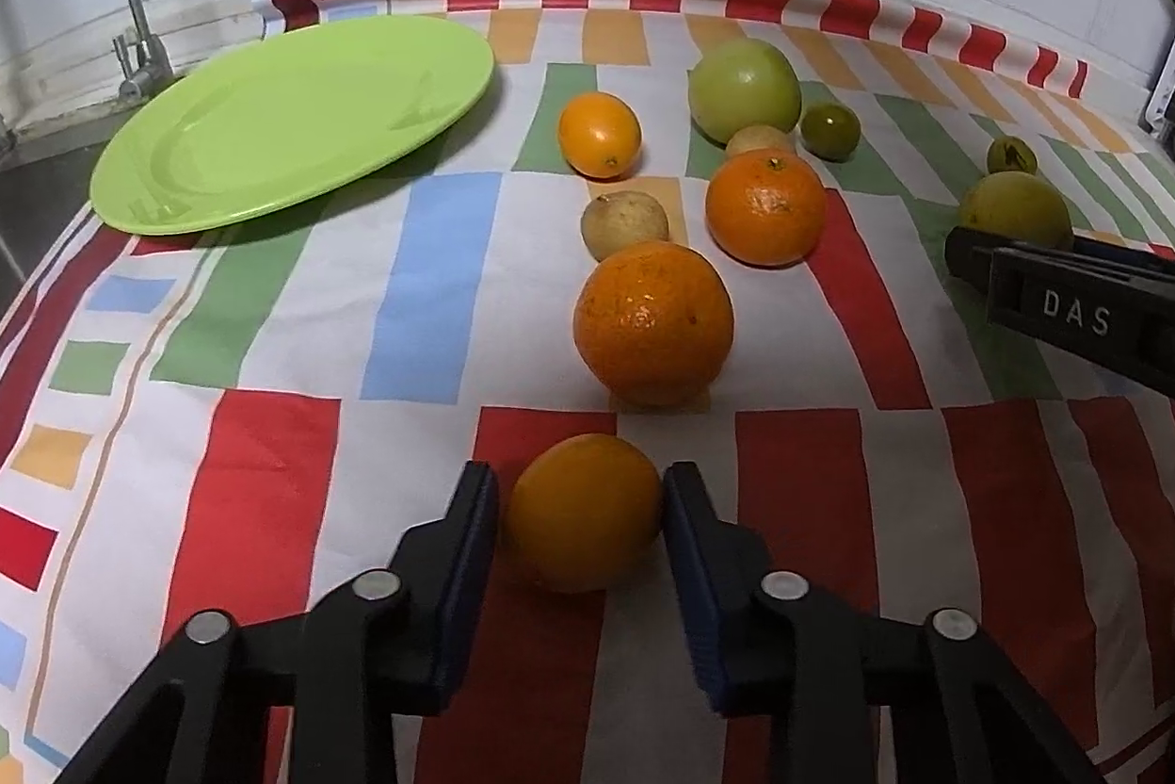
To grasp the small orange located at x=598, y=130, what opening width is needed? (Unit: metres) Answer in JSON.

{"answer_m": 0.032}

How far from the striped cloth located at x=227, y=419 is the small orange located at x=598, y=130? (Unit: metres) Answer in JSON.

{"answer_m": 0.162}

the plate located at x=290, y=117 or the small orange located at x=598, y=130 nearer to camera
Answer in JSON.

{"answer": "small orange"}

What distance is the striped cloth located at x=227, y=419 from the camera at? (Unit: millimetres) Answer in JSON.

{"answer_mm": 146}

